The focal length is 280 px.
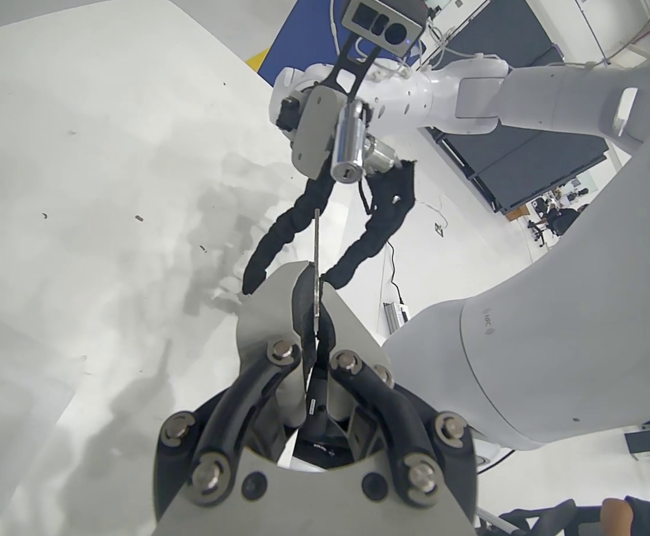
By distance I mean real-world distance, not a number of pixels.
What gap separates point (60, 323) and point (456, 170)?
4706 millimetres

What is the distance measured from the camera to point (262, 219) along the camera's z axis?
1.527 feet

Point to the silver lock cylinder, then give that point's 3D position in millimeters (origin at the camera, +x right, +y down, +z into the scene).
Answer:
[346,145], at (12, -70, 165)

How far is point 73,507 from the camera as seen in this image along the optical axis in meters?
0.185

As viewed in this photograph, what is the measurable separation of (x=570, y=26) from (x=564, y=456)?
6120 millimetres

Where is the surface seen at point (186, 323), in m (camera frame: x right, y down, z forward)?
(-0.158, 0.064, 0.313)

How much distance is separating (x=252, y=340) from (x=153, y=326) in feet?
0.832

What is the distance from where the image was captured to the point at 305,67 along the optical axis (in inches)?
41.48

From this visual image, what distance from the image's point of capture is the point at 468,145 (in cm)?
395.4

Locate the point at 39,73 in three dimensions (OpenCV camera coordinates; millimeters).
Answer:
(-370, -256, 334)

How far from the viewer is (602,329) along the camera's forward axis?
242 millimetres

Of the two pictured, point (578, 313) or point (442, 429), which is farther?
point (578, 313)

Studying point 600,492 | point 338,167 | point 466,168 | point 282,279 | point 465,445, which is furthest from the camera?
point 466,168

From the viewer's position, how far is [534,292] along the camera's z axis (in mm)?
320

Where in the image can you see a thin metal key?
[316, 250]

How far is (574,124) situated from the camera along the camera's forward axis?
1.327 feet

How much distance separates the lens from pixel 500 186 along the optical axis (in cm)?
409.1

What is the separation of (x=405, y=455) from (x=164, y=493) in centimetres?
5.6

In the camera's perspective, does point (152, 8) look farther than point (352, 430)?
Yes
